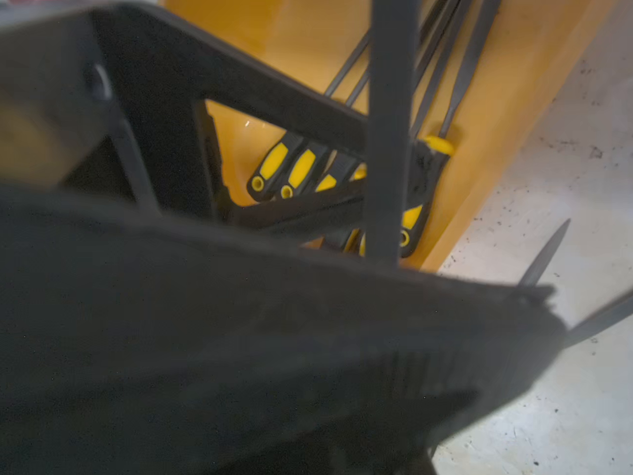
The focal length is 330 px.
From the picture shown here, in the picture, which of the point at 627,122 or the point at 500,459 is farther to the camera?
the point at 500,459

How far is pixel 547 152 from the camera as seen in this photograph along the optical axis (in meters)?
0.142

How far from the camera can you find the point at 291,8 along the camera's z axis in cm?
19.2

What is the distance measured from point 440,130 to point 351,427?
0.156m

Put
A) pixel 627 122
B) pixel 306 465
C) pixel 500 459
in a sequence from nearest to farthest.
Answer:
pixel 306 465
pixel 627 122
pixel 500 459

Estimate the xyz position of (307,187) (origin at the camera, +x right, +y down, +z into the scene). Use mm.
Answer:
(-4, -28, 204)

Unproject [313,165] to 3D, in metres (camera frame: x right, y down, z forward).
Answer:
(0.000, -0.040, 0.199)

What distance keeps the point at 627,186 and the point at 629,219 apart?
0.014m

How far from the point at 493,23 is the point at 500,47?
0.036 feet

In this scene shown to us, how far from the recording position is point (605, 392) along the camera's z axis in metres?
0.146

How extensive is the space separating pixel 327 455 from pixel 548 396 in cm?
18.2

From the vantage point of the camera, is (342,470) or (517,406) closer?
(342,470)

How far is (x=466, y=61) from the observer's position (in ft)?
0.498

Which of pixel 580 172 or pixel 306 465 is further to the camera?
pixel 580 172

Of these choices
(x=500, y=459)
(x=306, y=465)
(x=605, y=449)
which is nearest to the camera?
(x=306, y=465)

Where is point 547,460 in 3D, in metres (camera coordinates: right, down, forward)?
(0.129, 0.116, 0.167)

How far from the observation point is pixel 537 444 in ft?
0.552

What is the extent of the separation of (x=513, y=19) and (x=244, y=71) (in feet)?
0.458

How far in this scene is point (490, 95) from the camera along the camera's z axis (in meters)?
0.150

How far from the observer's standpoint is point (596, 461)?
15.4 centimetres

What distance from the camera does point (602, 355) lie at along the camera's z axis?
0.144 meters

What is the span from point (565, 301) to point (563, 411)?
5.8 cm

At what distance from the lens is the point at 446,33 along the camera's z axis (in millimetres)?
156
